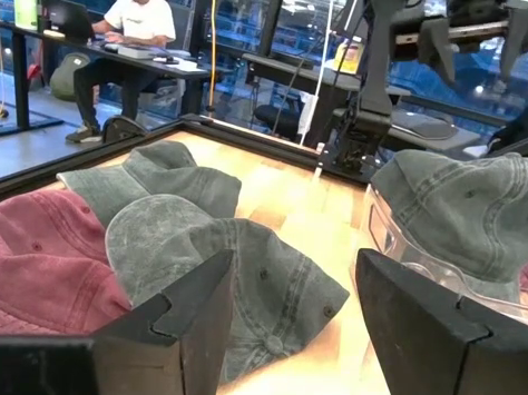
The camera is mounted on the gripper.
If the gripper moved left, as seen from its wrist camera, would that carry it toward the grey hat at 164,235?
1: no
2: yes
2
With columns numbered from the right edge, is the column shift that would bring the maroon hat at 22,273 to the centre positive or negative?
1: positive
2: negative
2
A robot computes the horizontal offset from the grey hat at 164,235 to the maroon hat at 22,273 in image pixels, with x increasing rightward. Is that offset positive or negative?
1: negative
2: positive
1
